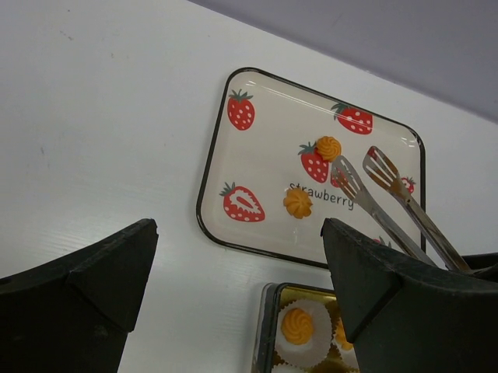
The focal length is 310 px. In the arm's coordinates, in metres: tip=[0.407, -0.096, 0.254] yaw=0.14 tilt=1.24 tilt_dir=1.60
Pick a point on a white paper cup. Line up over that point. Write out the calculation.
White paper cup: pixel (306, 355)
Going straight down, the gripper lands at: (184, 265)
Gap right in the picture ~ 0.151 m
Gap up in the picture ~ -0.105 m
Picture right, in the arm's axes = (cos(yaw), sin(yaw)) = (cos(0.14), sin(0.14)) = (0.990, 0.140)
Picture up, in the arm's axes = (-sin(yaw), cos(yaw)) = (-0.140, 0.990)
Move = gap right * picture right + gap up * picture up = 0.151 * (0.990, 0.140) + (-0.105) * (-0.140, 0.990) = (0.164, -0.083) m
Goal = tip + move = (0.407, -0.096) + (0.164, -0.083) = (0.571, -0.179) m
Distance to move = sqrt(0.164**2 + (-0.083)**2) = 0.184 m
Lined up already (within 0.02 m)? 0.184 >= 0.02, so no
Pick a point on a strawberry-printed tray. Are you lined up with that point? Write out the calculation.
Strawberry-printed tray: pixel (272, 120)
Going straight down, the gripper lands at: (184, 265)
Gap right in the picture ~ 0.112 m
Gap up in the picture ~ 0.209 m
Picture right, in the arm's axes = (cos(yaw), sin(yaw)) = (cos(0.14), sin(0.14)) = (0.990, 0.140)
Picture up, in the arm's axes = (-sin(yaw), cos(yaw)) = (-0.140, 0.990)
Move = gap right * picture right + gap up * picture up = 0.112 * (0.990, 0.140) + 0.209 * (-0.140, 0.990) = (0.082, 0.223) m
Goal = tip + move = (0.407, -0.096) + (0.082, 0.223) = (0.489, 0.127) m
Distance to move = sqrt(0.082**2 + 0.223**2) = 0.238 m
Lined up (within 0.02 m)? 0.238 >= 0.02, so no
